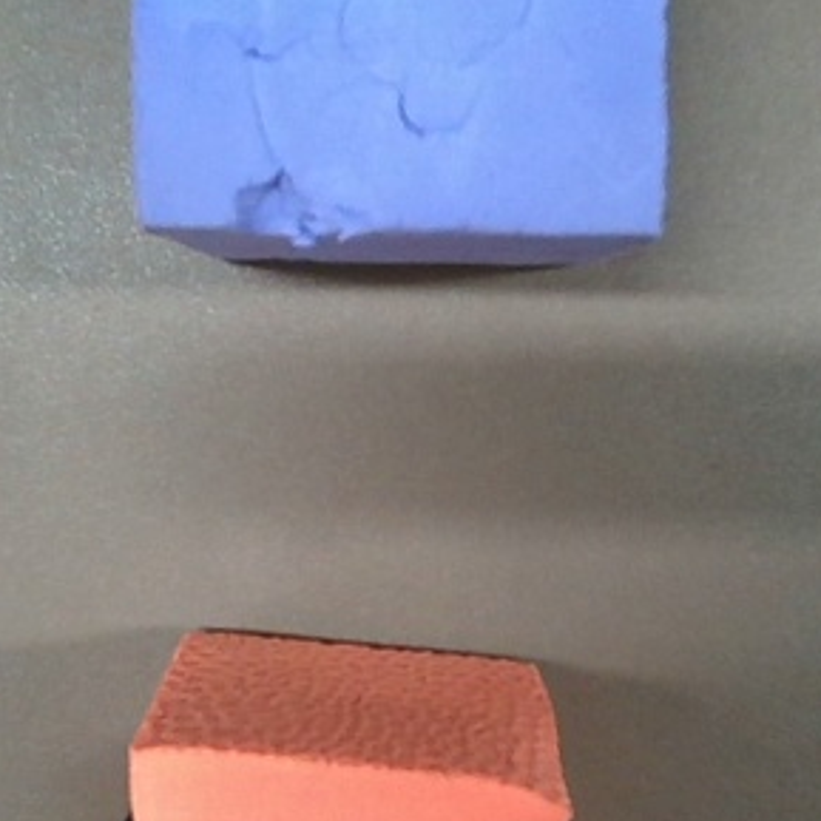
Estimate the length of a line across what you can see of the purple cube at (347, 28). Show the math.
Physical span ≈ 6.1 cm
Opposite edges: (132, 28), (669, 28)
Span in pixels = 669 - 132 = 537 px
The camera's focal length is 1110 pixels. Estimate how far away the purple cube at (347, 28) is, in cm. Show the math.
Distance = focal length × physical span / span in pixels = 1110 × 6.1 / 537 = 12.6 cm
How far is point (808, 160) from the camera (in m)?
0.184
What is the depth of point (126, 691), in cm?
19.3
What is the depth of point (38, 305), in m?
0.184
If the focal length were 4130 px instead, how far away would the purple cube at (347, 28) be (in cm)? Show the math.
Distance = focal length × physical span / span in pixels = 4130 × 6.1 / 537 = 46.9 cm
